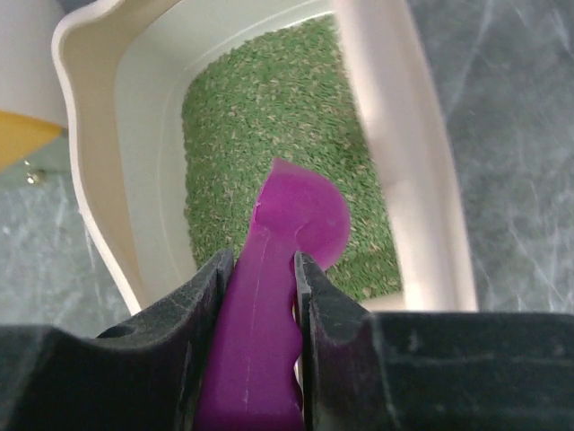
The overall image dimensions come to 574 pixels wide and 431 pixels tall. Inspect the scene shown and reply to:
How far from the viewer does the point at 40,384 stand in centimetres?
3.4

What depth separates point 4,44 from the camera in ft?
1.141

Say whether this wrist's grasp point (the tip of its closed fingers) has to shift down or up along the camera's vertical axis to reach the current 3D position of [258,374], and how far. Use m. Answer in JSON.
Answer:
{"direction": "down", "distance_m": 0.020}

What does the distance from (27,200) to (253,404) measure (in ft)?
2.012

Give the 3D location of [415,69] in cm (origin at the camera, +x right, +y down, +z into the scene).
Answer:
(8.2, -9.3, 24.8)

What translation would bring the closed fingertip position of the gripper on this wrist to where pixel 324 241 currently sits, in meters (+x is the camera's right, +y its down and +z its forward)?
(0.026, -0.005, 0.037)

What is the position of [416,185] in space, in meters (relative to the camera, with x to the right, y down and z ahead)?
(0.072, -0.017, 0.216)

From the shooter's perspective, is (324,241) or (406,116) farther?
(406,116)

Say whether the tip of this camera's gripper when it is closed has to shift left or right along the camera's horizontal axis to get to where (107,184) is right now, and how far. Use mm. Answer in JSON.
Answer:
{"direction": "left", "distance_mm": 148}

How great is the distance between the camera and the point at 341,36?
20.7 centimetres

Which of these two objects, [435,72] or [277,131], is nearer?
[435,72]

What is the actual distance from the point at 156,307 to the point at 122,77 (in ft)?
1.138

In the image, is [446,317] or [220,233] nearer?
[446,317]

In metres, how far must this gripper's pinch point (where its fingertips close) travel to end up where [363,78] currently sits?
0.115

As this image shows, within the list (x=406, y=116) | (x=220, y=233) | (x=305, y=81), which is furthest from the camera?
(x=220, y=233)

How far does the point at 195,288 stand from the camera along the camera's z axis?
0.348 ft

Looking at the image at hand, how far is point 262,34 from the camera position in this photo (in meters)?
0.380

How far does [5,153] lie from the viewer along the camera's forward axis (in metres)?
0.392

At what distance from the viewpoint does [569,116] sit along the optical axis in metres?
0.284

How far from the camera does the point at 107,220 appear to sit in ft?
1.050

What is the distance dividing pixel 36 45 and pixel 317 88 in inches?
11.13

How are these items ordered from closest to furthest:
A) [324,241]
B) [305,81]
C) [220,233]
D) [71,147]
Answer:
[324,241], [71,147], [305,81], [220,233]

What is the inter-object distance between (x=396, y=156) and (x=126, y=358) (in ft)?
0.612

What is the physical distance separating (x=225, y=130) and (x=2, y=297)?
0.478 m

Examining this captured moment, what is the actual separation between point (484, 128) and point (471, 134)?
10 mm

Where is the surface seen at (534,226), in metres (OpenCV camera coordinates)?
(0.186, 0.008, 0.292)

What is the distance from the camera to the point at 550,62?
0.947 ft
